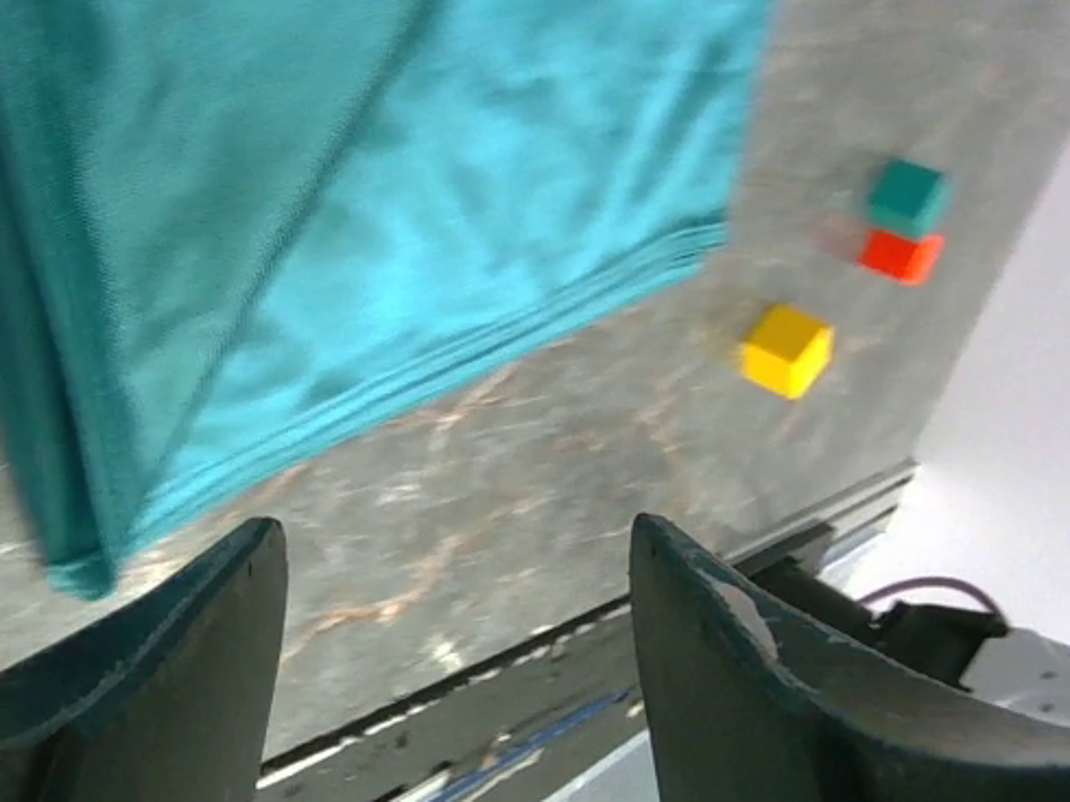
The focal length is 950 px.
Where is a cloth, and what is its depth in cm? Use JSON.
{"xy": [330, 119], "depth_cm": 18.8}
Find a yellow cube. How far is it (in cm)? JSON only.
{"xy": [787, 344], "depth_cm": 39.6}
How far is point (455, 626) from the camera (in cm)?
33.0
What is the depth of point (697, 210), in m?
0.31
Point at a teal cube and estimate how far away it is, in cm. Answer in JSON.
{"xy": [909, 199], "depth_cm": 42.5}
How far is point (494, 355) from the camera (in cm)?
26.5
